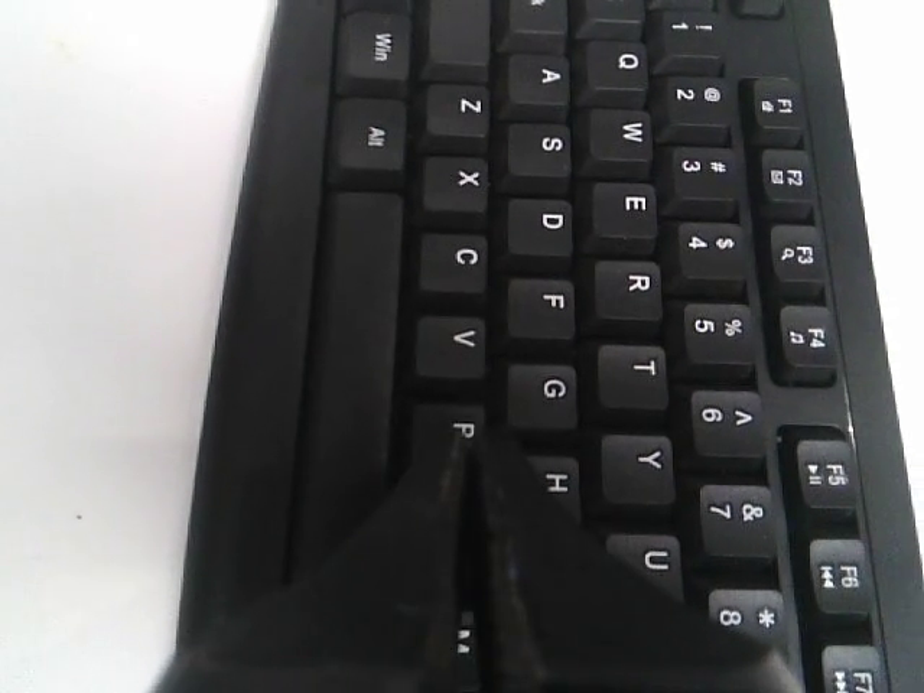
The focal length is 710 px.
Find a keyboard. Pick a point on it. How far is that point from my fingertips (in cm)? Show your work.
Where the fingertips would meet: at (470, 518), depth ≈ 12.0 cm
Keyboard: at (563, 223), depth ≈ 15.9 cm
Ahead = object depth − fingertip depth = 15.9 − 12.0 = 3.9 cm
Right of the fingertips ≈ 2.1 cm
Down from the fingertips ≈ -5.5 cm
Distance = √(ahead² + right² + down²) = √(3.9² + 2.1² + (-5.5)²) = 7.1 cm
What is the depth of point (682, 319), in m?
0.154
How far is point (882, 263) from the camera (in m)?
0.179
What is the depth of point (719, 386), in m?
0.153
